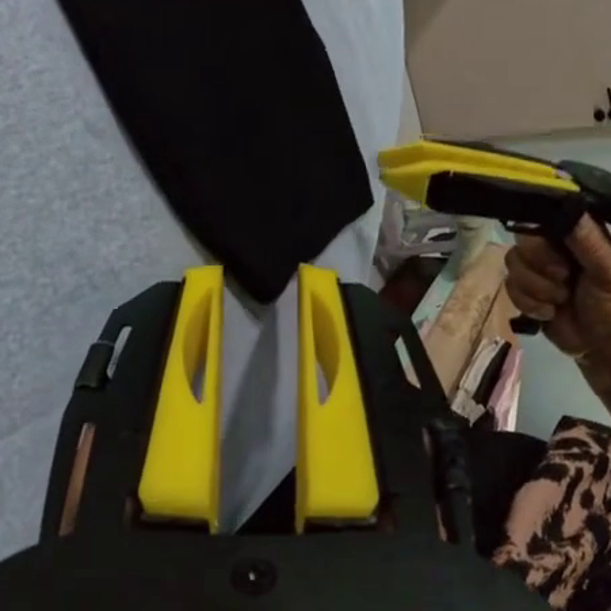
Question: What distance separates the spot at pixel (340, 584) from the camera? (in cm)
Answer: Estimated at 4.8 cm.

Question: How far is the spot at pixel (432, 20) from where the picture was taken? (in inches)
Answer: Looks like 70.6 in.

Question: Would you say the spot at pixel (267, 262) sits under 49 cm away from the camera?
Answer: Yes.

